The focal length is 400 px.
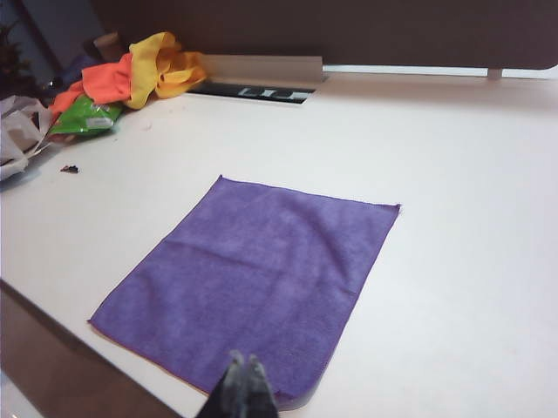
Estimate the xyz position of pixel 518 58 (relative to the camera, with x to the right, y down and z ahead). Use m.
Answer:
(0.377, -0.240, 0.640)

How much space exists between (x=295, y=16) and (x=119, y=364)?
0.691 meters

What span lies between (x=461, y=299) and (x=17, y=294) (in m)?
0.576

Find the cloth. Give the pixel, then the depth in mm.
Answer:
[257, 283], 467 mm

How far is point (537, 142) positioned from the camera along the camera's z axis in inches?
21.41

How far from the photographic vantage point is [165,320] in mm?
458

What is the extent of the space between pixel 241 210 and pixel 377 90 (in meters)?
0.386

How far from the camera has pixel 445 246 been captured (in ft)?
1.478

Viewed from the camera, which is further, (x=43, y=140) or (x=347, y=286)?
(x=43, y=140)

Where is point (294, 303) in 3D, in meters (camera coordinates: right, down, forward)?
(0.011, 0.105, 0.434)

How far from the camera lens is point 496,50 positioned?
649 millimetres

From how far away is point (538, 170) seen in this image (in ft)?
1.656

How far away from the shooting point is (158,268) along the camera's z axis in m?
0.527

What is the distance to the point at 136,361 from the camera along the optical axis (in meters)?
0.429

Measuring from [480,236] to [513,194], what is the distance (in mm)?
82

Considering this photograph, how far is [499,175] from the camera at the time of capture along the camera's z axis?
51.3 centimetres

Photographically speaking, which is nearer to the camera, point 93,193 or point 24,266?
point 24,266

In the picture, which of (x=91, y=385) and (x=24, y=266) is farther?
(x=24, y=266)

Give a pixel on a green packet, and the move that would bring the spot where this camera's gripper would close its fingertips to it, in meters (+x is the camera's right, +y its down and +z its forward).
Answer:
(88, 117), offset (-0.418, -0.234, 0.775)
